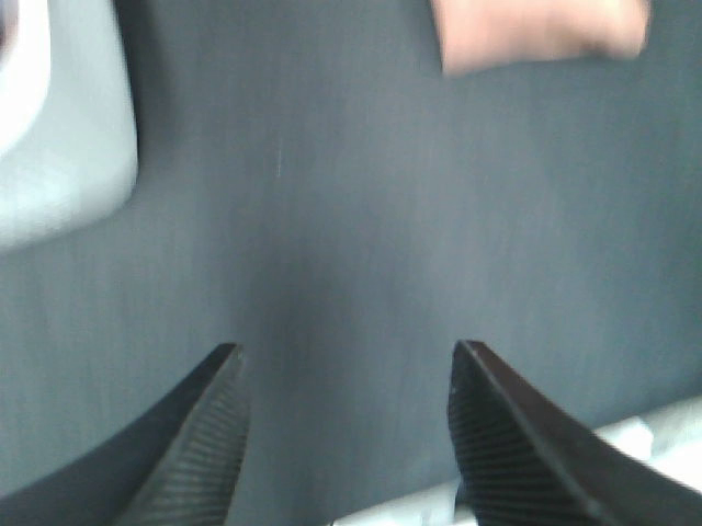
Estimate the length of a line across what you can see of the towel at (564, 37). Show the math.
True size ≈ 18.2 cm
Edges: (438, 37), (646, 37)
Apparent size = 646 − 438 = 208 px
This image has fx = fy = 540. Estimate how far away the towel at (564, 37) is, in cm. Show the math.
Depth = focal length × true size / apparent size = 540 × 18.2 / 208 = 47.2 cm
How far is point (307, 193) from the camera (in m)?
0.412
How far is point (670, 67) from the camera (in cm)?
46.4
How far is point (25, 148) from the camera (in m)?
0.264
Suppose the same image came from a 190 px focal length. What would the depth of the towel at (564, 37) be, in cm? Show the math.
Depth = focal length × true size / apparent size = 190 × 18.2 / 208 = 16.6 cm
